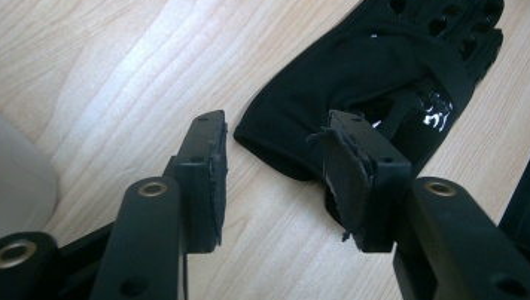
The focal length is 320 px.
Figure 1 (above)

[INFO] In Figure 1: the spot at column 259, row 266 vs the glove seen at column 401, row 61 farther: glove seen at column 401, row 61
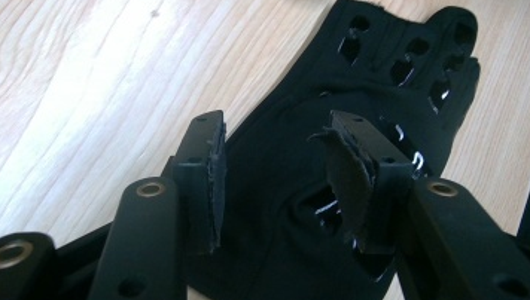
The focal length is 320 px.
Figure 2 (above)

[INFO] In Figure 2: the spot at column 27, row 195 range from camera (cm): 14
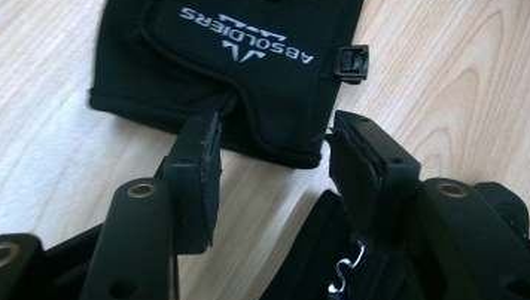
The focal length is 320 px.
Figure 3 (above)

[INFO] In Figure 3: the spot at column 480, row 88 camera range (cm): 16
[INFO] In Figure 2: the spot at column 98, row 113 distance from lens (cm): 15
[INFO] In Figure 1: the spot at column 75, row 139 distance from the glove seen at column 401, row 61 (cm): 20
